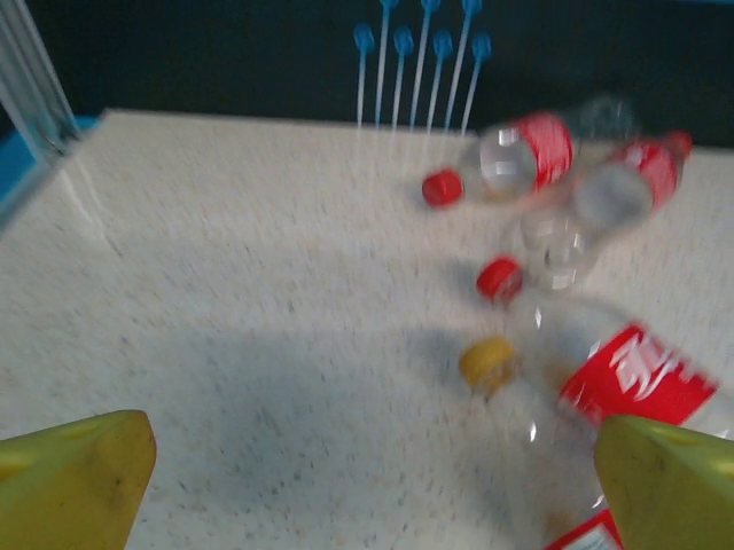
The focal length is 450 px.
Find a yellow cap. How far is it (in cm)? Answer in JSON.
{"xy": [487, 362], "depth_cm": 22.7}
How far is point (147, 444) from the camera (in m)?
0.09
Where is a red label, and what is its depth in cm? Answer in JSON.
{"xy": [639, 386], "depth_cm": 20.8}
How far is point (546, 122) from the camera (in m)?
0.36
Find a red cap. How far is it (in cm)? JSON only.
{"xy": [499, 279], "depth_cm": 27.5}
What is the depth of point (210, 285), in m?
0.31
